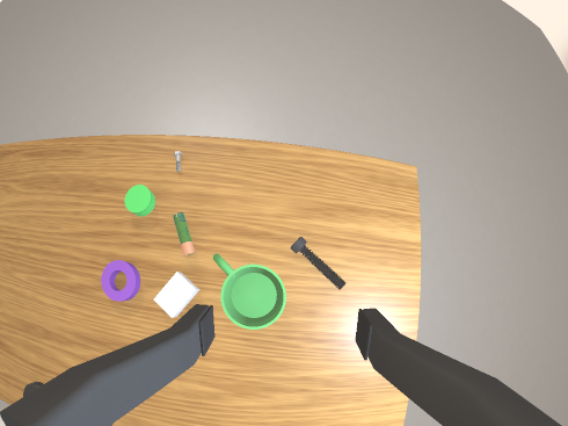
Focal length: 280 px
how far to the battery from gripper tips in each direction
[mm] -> In the end effector's own frame, reaching the battery takes a move of 153 mm to the left, 15 mm up and 262 mm forward.
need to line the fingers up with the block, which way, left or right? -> For alignment with the block, the direction of travel is left.
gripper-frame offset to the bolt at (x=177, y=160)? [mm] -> Reaching the bolt at (x=177, y=160) means the fingers travel 179 mm to the left, 133 mm up and 305 mm forward.
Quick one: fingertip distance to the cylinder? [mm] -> Distance from the claw tips to the cylinder is estimated at 357 mm.
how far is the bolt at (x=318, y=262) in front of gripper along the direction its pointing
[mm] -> The approach-axis offset between the TCP and the bolt at (x=318, y=262) is 272 mm.
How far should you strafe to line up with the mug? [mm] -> Seen from the wrist camera, the mug is offset from the fingertips by 51 mm to the left.
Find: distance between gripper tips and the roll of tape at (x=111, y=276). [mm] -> Measured at the fingertips, my distance to the roll of tape is 361 mm.
